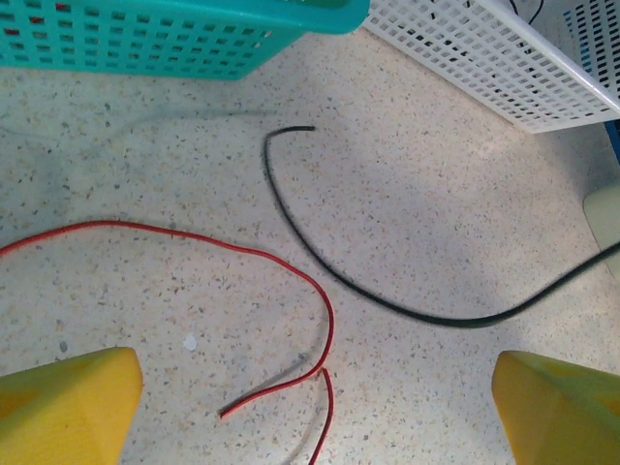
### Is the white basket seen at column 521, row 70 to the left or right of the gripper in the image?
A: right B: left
A

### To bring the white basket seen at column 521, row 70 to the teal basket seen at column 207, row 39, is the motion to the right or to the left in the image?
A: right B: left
B

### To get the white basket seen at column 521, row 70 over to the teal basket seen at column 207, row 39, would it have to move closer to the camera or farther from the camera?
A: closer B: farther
A

